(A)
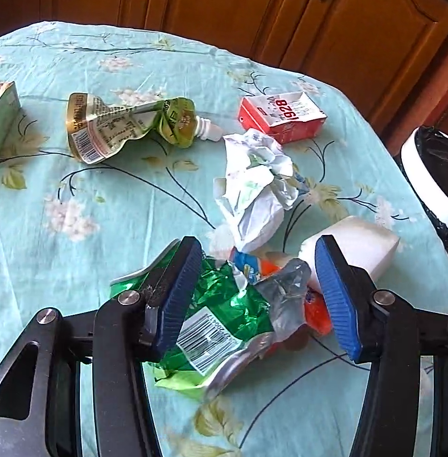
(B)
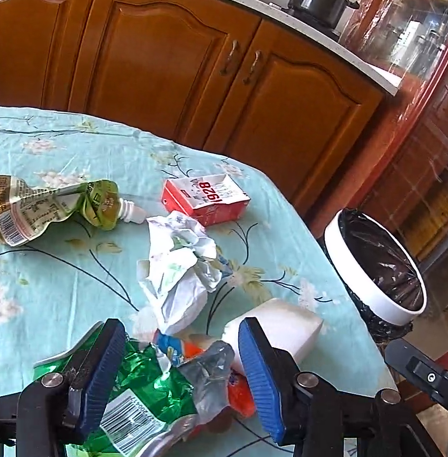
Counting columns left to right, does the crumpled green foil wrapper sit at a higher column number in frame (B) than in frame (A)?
no
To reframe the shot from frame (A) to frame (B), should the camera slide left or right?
right
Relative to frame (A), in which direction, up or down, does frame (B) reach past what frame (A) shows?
up
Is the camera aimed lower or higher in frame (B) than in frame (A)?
higher
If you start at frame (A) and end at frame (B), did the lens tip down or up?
up
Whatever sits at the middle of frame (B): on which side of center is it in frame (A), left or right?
right
